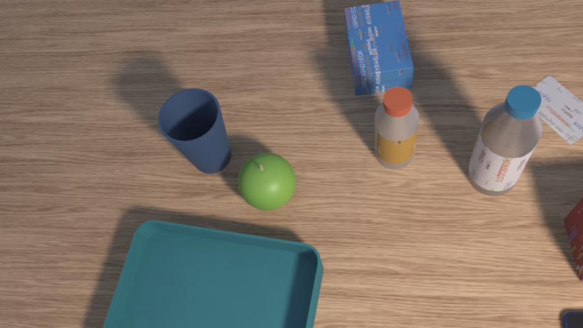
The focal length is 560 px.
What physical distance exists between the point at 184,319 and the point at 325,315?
0.159 meters

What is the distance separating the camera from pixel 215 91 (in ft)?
2.522

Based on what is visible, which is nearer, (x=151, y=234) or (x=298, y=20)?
(x=151, y=234)

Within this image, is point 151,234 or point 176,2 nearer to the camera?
point 151,234

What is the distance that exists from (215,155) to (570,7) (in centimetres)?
51.4

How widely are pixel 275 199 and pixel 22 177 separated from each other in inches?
14.27

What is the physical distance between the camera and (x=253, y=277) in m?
0.641

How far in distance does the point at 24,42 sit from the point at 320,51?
46.1cm

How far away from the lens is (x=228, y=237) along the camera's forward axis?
647 millimetres

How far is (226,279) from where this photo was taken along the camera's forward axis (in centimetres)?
64.4

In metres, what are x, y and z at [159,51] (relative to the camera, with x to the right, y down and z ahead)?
(-0.193, -0.165, 0.815)

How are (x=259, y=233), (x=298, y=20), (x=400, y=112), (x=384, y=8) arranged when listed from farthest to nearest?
(x=298, y=20), (x=384, y=8), (x=259, y=233), (x=400, y=112)

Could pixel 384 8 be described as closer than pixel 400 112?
No

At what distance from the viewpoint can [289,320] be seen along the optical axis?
0.613 meters

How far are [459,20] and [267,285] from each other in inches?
17.42

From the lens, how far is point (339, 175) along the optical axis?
68.6cm

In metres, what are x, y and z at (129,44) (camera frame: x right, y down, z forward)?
(-0.242, -0.178, 0.829)

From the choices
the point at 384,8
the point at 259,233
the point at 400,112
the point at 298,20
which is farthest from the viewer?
the point at 298,20

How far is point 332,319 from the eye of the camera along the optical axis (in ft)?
2.004

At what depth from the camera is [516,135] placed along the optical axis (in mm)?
536

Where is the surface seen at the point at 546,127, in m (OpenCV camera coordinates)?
(0.309, -0.045, 0.678)

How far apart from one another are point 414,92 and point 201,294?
0.368 meters

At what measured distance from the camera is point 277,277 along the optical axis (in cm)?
63.6
